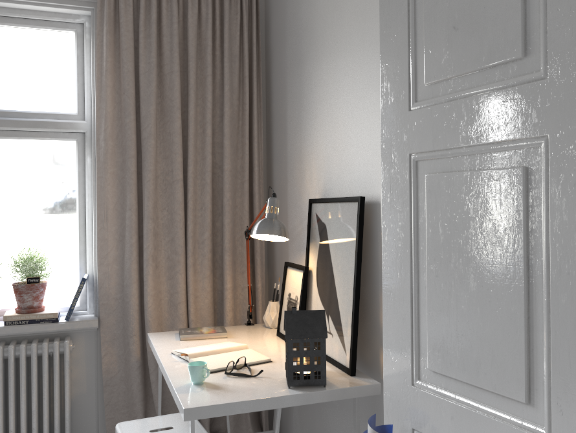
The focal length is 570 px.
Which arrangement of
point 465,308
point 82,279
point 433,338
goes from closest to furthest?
point 465,308, point 433,338, point 82,279

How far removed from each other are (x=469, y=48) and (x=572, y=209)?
450mm

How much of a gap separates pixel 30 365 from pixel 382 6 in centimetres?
233

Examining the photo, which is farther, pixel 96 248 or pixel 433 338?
pixel 96 248

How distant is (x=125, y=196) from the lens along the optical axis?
111 inches

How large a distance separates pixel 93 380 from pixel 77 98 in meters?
1.43

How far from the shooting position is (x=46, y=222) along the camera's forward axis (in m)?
2.94

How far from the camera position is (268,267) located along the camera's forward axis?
3.18 metres

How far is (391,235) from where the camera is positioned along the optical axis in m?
1.57

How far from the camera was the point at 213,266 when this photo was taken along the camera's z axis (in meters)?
3.01

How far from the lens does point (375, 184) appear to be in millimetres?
1971

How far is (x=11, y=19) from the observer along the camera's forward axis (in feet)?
9.35

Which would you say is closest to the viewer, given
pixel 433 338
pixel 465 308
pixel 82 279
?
pixel 465 308

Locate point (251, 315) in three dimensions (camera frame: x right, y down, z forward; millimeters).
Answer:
(-180, 487, 2846)

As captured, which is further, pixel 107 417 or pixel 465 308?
pixel 107 417

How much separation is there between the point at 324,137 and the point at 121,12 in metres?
1.24

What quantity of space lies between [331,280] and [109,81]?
59.0 inches

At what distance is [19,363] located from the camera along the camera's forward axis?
9.16 ft

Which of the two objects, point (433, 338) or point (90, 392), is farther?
point (90, 392)

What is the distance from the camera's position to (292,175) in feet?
9.11

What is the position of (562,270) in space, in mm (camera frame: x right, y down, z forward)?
(531, 105, 1102)

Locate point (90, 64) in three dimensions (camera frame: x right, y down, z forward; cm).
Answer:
(-101, -78, 295)

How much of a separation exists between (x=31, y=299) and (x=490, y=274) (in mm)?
2251
